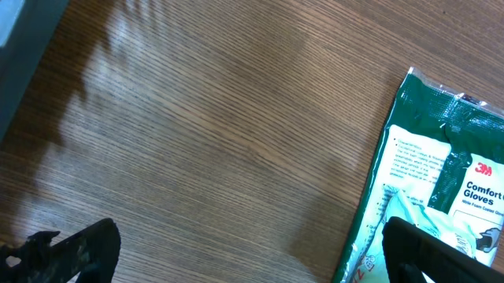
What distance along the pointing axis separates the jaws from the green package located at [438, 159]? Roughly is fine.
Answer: 4in.
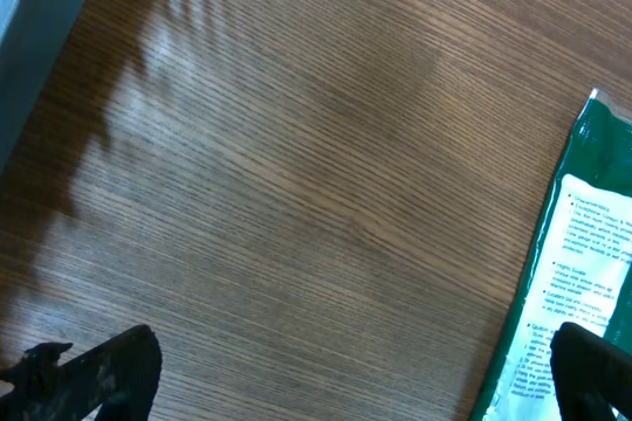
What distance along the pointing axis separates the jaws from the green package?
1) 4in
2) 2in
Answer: 1) 4in
